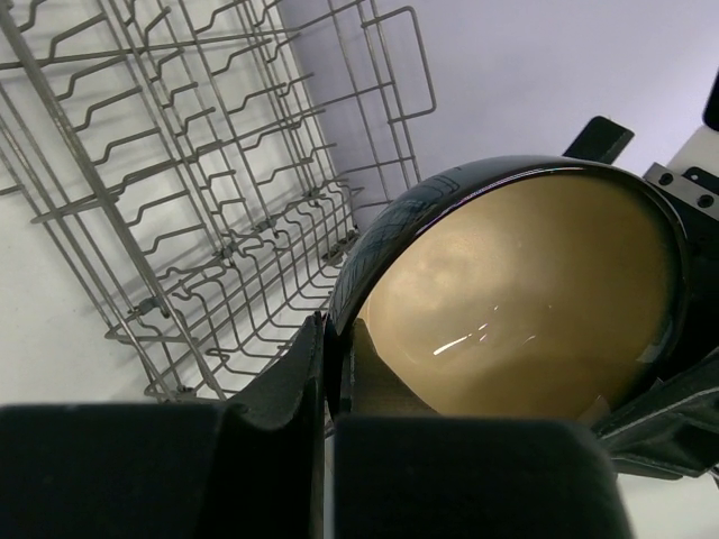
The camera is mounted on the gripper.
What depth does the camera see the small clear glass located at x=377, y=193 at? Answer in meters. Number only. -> small clear glass not visible
Let me know the depth of the surface at x=197, y=157. Answer in meters. Number only. -> 0.502
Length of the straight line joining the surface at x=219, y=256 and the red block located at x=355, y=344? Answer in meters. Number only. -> not in the image
Which object lies further away from the lens, the surface at x=42, y=383 or the surface at x=718, y=198? -> surface at x=42, y=383
Point to the bowl, then give the depth in meters. -> x=528, y=303, 0.174m
